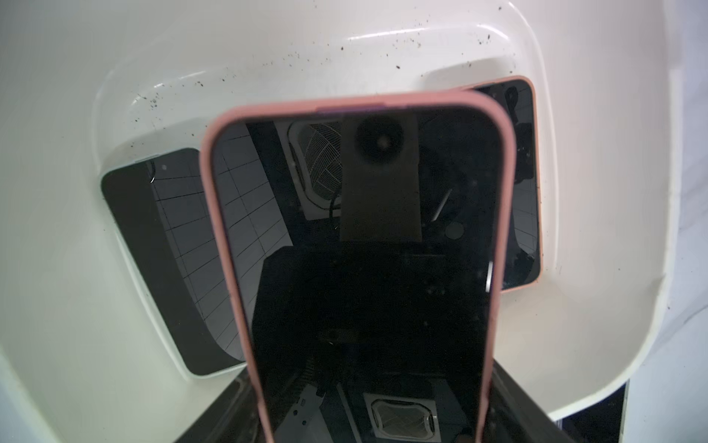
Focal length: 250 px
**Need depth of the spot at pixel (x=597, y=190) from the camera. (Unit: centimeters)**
about 17.0 cm

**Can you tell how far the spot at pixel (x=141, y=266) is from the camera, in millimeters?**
about 173 mm

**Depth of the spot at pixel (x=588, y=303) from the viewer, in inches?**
about 7.0 in

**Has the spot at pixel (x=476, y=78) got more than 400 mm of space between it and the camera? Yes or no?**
no

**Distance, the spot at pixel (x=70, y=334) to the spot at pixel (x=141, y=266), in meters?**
about 0.044 m

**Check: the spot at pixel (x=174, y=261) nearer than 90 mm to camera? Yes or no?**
no

